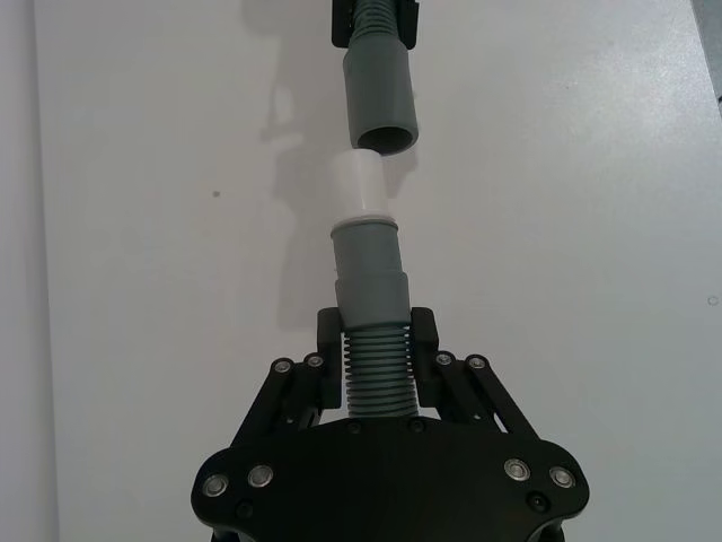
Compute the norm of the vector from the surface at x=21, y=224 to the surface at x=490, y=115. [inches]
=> ~11.6 in
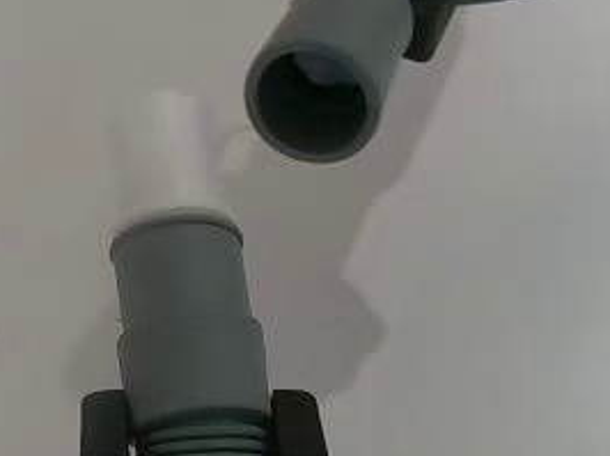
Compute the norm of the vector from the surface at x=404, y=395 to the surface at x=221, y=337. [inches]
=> ~6.4 in
